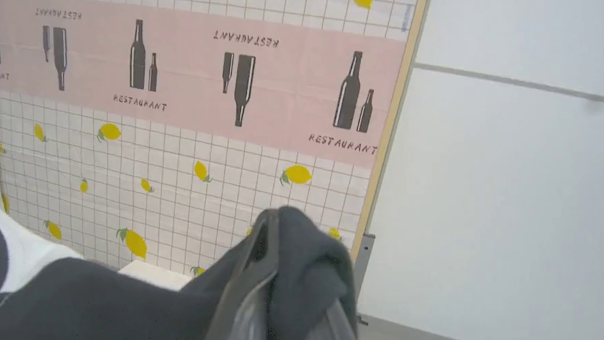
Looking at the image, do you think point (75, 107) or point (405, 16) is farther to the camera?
point (75, 107)

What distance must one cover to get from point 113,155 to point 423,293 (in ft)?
3.51

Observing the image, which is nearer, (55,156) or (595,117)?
(595,117)

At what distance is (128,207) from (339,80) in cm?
75.5

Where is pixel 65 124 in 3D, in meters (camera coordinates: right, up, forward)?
(-0.758, 0.148, 1.004)

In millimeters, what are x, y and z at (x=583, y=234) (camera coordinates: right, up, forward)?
(773, -180, 970)

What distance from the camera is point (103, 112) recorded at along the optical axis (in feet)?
3.18

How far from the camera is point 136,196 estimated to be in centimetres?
101.2

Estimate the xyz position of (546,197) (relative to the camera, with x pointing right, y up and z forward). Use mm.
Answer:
(666, -77, 968)

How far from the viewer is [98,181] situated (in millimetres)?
1025

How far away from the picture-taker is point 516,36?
0.91 m

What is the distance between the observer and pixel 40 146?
3.416 feet

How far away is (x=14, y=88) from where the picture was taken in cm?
101.0

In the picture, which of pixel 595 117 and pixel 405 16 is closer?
pixel 405 16

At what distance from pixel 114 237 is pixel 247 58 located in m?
0.74

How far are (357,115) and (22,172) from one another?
45.58 inches

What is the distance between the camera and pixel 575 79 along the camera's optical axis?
0.91 metres

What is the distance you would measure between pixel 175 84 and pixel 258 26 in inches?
11.03

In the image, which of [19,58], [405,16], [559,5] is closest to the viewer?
[405,16]

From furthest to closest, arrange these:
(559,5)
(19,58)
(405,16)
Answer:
1. (19,58)
2. (559,5)
3. (405,16)

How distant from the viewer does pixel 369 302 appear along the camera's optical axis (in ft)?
3.67

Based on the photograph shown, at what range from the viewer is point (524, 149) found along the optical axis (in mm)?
956

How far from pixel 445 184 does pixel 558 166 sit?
0.927 feet
